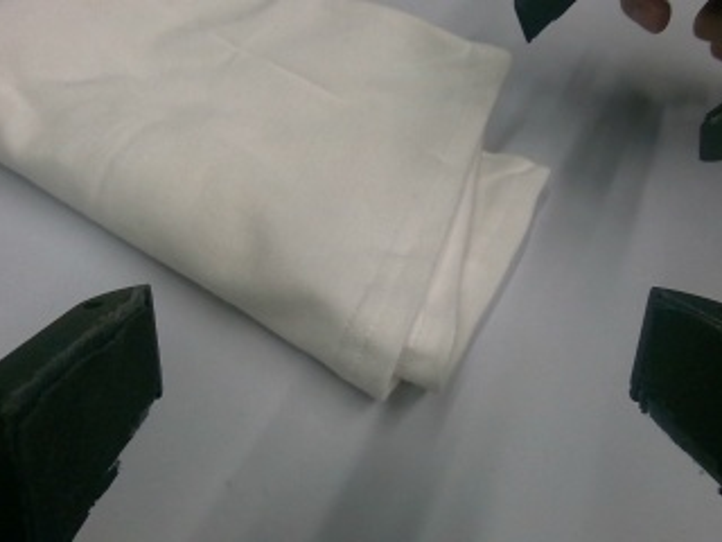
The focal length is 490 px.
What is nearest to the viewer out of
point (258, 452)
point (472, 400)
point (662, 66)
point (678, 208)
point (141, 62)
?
point (258, 452)

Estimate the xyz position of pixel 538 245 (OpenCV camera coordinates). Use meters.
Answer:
(0.071, -0.010, 0.198)

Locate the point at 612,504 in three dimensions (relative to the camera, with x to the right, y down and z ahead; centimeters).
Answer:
(7.4, 6.9, 14.4)

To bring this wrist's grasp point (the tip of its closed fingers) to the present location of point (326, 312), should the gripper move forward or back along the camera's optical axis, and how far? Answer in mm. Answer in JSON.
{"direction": "forward", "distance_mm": 24}

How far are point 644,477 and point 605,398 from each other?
0.025 metres

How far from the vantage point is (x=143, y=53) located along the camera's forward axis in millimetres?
188

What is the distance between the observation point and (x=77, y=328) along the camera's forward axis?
0.229 feet

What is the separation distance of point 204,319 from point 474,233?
10.1cm

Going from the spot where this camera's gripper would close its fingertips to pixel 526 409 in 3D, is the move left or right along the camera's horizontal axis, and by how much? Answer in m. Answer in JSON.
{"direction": "right", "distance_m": 0.045}

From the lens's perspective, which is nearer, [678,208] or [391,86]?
[391,86]

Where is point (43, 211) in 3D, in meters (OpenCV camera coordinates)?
(-0.109, -0.021, 0.166)

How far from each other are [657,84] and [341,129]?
217mm

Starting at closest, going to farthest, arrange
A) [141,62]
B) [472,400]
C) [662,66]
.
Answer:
[472,400], [141,62], [662,66]

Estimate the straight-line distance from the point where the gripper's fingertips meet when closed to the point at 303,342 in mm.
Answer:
40

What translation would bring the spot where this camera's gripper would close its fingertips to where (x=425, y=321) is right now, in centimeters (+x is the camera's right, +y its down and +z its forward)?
(1.1, 0.7, 2.6)

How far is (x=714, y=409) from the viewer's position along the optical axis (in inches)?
2.91

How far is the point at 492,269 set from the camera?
177 millimetres

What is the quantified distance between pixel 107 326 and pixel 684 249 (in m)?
0.226

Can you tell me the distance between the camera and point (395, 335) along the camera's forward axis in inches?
5.30

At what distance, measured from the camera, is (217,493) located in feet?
0.416

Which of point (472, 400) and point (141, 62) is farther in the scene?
point (141, 62)

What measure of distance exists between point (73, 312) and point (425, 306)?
94mm

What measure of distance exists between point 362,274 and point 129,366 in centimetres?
7.9

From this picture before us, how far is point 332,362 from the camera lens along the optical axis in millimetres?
140

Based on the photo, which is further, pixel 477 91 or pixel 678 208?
pixel 678 208

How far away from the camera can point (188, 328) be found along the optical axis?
15.1 centimetres

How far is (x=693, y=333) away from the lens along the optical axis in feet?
0.252
